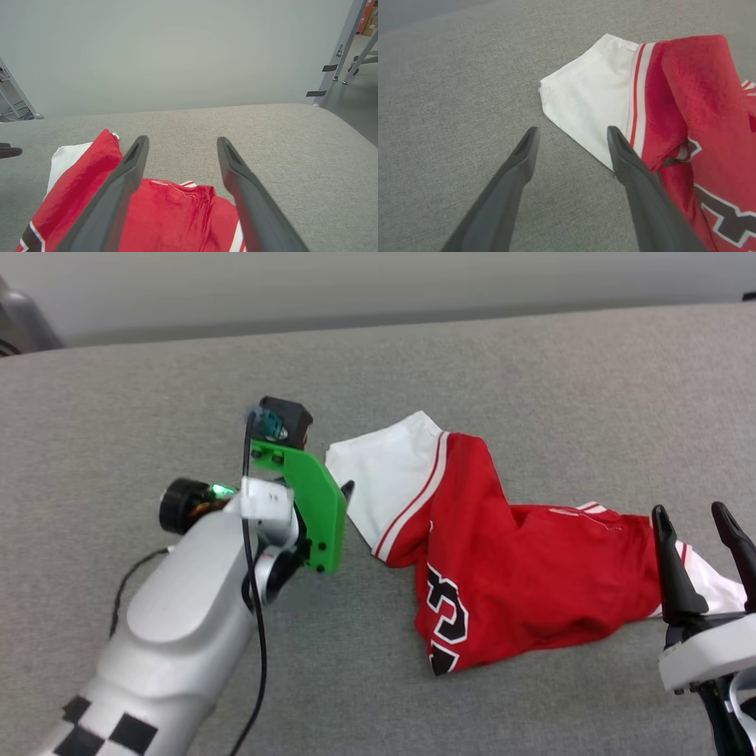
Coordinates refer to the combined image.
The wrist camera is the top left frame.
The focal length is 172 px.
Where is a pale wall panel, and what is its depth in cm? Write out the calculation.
Position in the image: (162, 52)
Edge pixels: (1, 58), (330, 58)
Size in the image = 330 - 1 = 329 px
Actual size: about 118.2 cm
Distance = focal length * actual size / size in the image = 172 * 118.2 / 329 = 61.8 cm
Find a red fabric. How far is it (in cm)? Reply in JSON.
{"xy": [169, 210], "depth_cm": 19.9}
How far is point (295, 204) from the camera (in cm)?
22.7
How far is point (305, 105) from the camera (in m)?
0.455
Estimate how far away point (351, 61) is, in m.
1.609
